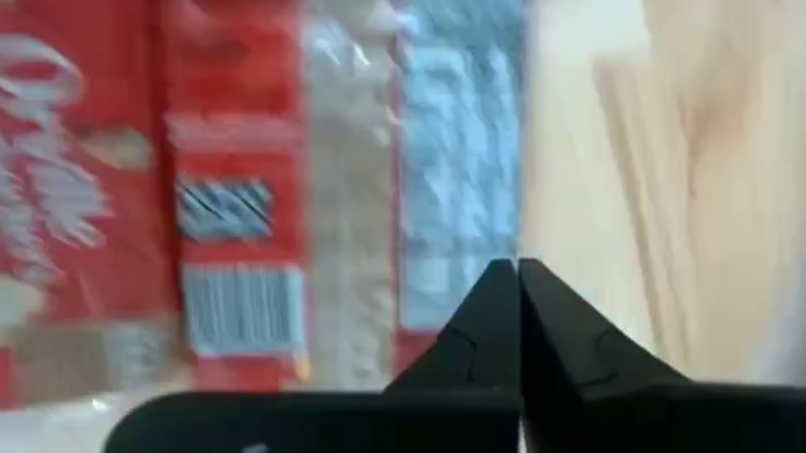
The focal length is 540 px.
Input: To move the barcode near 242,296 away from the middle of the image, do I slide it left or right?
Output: left
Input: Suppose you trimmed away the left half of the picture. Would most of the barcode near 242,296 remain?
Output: no
